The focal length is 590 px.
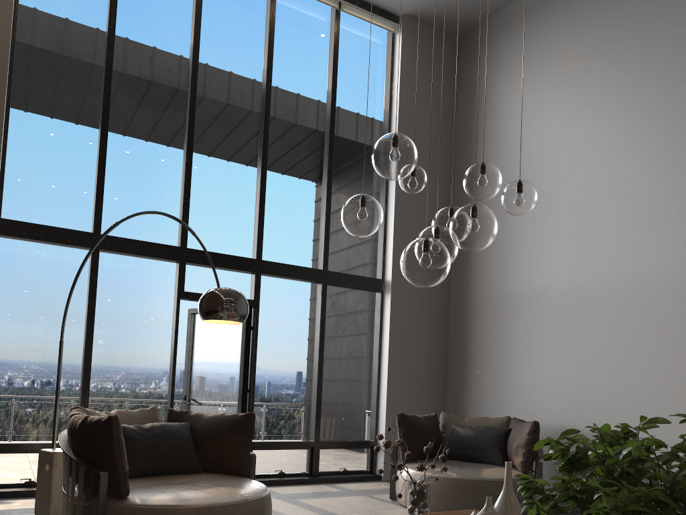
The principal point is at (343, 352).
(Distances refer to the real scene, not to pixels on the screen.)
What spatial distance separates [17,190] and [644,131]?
5965mm

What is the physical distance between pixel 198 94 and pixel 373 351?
11.8ft

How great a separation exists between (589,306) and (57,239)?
17.3ft

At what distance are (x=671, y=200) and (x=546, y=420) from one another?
8.06ft

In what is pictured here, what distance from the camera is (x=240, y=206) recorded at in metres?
6.65

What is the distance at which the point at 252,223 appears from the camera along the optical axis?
22.1 ft

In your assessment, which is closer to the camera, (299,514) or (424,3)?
(299,514)

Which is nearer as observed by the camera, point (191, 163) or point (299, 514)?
point (299, 514)

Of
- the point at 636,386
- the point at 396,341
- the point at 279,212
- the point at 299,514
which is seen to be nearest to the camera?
the point at 299,514

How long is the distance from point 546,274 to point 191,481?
440cm

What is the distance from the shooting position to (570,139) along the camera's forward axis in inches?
248

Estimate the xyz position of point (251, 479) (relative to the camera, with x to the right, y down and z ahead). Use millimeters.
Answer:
(-689, 954, 4416)

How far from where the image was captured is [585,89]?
617 centimetres

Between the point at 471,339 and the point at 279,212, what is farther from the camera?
the point at 471,339

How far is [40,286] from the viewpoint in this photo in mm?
5610

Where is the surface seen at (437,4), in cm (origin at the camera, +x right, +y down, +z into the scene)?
(118, -436, 735)

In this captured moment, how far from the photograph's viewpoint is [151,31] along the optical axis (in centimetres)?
621

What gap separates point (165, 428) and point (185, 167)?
318 cm

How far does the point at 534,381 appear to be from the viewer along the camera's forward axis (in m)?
6.50

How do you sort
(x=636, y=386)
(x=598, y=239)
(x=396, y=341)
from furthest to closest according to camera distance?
(x=396, y=341), (x=598, y=239), (x=636, y=386)

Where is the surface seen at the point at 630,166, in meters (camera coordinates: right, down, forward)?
(2.78, -1.80, 5.66)

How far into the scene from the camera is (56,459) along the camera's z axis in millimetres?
4527

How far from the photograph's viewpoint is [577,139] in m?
6.22
